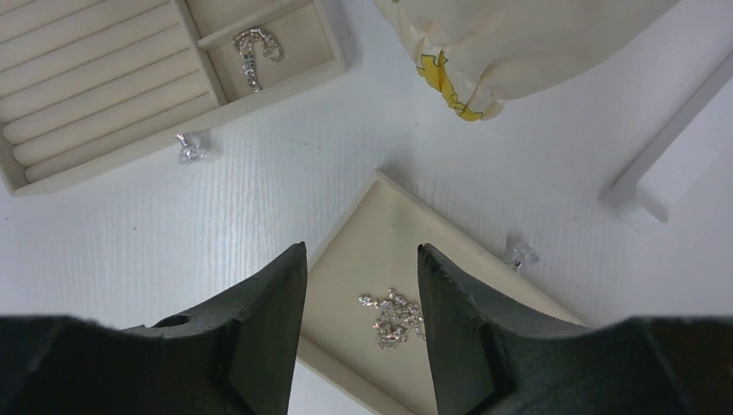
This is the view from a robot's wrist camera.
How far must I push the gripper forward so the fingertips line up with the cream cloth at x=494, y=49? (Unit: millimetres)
13
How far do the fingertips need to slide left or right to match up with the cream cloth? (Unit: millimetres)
right 36
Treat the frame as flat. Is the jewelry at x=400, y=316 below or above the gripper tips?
below
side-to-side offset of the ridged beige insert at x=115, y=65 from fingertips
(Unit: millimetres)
left 158
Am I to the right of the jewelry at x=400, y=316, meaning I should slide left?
nope
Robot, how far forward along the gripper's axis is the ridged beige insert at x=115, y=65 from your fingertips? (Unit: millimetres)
139
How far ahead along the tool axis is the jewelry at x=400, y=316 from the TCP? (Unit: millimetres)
27
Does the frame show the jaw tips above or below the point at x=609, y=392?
above
